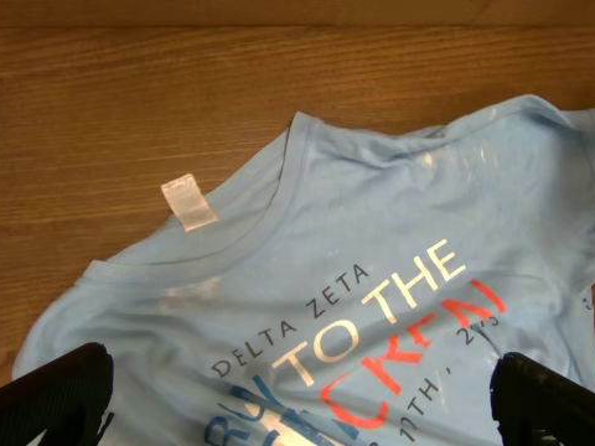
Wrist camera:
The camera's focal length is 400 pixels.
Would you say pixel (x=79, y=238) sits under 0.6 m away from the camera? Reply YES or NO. YES.
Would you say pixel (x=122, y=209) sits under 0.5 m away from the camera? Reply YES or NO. YES.
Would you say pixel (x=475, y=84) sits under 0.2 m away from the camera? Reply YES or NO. NO.
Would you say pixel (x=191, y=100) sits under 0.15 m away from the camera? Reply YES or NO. NO.
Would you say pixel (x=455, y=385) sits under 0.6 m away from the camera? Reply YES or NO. YES.
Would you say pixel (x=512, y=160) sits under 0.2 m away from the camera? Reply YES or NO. NO.
